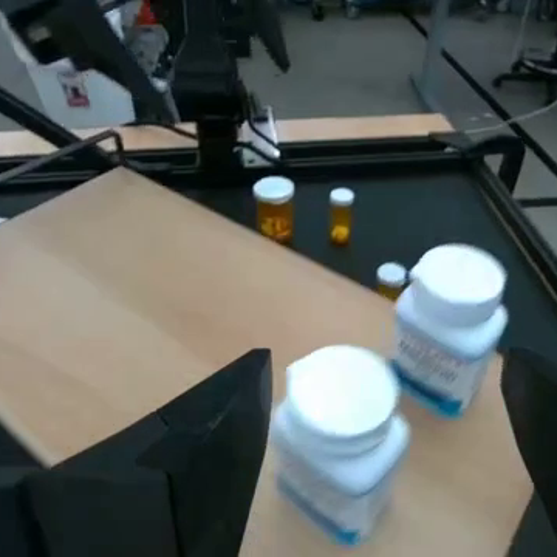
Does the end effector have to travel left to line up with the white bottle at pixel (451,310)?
No.
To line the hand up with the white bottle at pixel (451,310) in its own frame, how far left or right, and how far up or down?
Right by 38 mm / down by 32 mm.
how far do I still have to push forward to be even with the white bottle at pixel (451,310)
103 mm.
